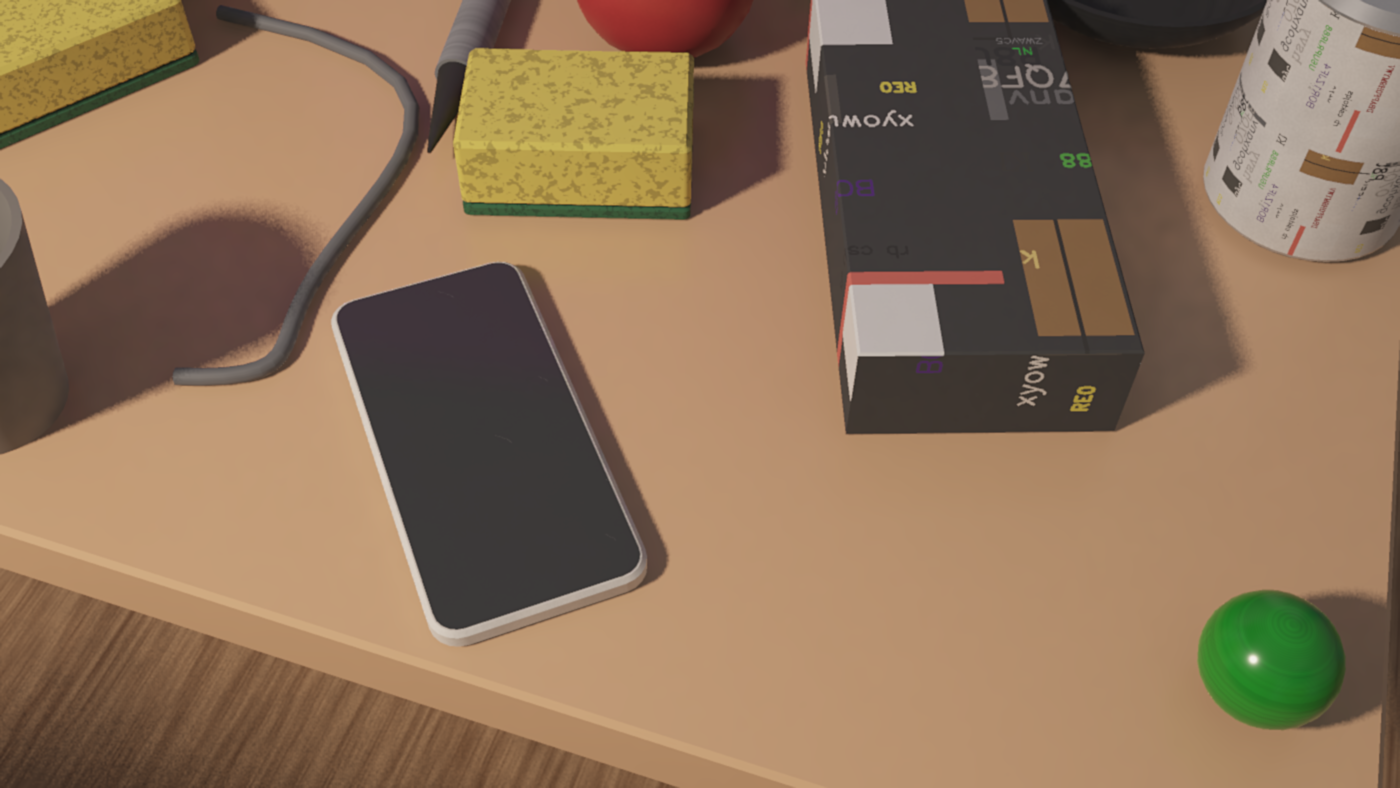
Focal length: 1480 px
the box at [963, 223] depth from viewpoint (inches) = 20
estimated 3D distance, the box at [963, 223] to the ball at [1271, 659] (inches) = 7
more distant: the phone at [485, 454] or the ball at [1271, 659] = phone
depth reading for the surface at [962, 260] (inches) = 19
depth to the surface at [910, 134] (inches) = 21
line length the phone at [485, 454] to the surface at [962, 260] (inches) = 7
